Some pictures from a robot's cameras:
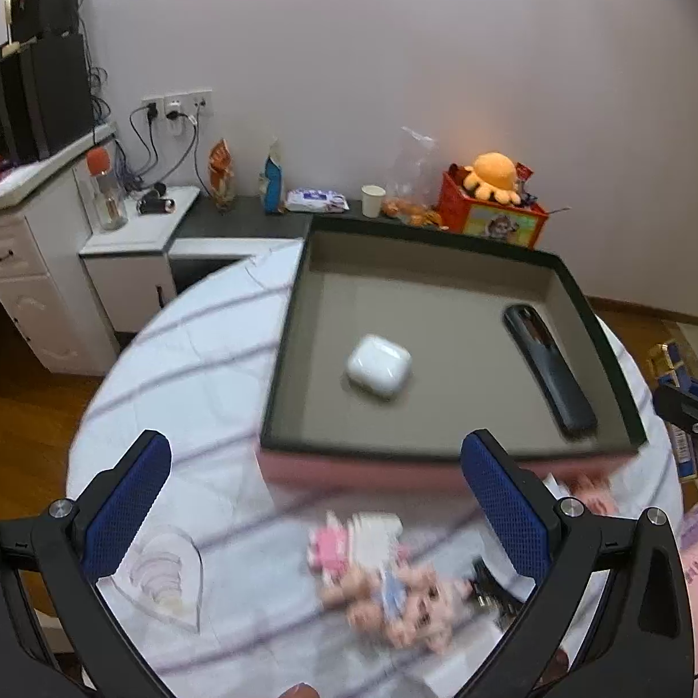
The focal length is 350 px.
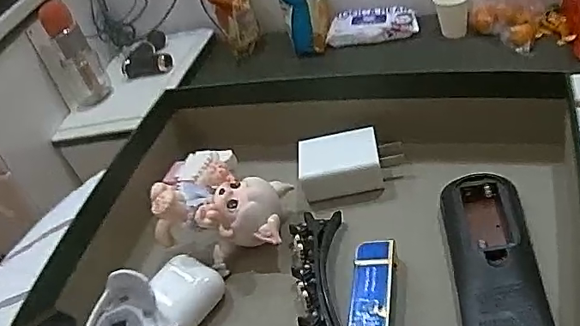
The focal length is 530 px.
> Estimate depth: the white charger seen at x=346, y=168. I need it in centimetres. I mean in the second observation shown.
Close to 31.5 cm.
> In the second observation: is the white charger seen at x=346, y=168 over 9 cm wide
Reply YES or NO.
NO.
